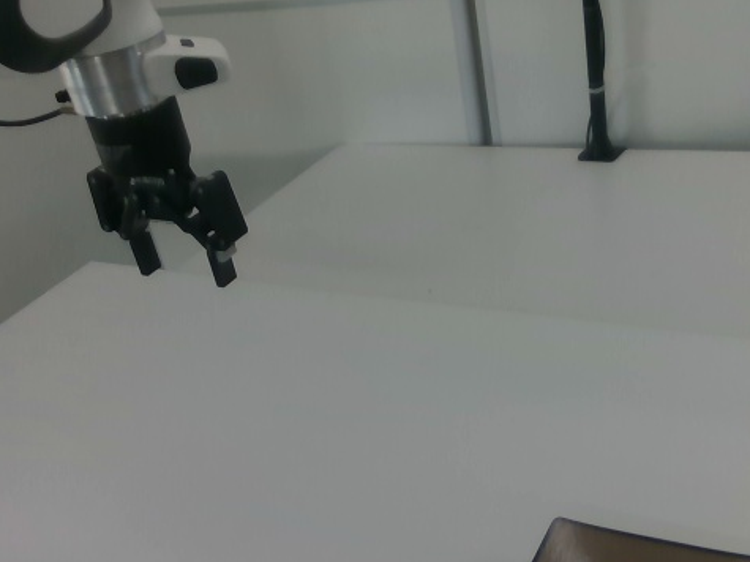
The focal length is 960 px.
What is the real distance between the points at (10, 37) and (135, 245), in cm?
26.7
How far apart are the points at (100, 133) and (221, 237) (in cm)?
12.7
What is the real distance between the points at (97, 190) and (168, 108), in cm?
12.2
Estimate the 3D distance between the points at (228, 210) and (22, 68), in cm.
20.4
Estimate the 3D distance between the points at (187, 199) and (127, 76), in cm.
11.5
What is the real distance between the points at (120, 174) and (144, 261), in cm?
11.8
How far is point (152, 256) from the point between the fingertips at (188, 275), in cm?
4.5
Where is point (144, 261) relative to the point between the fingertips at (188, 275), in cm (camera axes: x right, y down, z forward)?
-4.3, -1.4, 0.8
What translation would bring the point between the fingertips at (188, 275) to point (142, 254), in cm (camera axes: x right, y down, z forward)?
-4.4, -1.9, 0.5
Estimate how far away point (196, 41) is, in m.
0.789
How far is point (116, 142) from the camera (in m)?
0.777
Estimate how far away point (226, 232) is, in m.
0.812
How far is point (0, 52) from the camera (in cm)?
64.5
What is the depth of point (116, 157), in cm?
78.5
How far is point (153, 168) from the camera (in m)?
0.789
